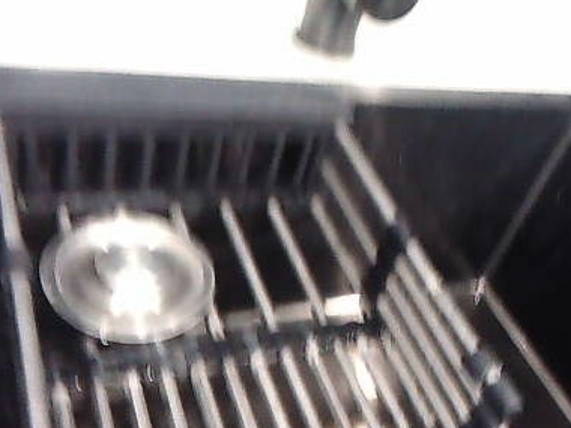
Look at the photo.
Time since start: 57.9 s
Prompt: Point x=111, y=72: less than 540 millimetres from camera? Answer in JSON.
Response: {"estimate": true}

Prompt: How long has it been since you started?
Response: It has been 57.9 seconds since I started.

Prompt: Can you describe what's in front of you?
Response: A blurry view looks down into a dark sink where a shiny round object rests on a wire rack, with a white surface behind it.

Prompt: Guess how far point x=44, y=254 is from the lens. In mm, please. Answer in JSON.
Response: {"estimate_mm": 377}

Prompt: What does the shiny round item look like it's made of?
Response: Shiny metal, it seems

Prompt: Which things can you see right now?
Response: I can see a dark sink, a metal rack, a shiny round object, a white counter and the base of a dark faucet.

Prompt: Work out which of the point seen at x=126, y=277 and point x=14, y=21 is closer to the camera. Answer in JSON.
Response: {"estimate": "point seen at x=126, y=277"}

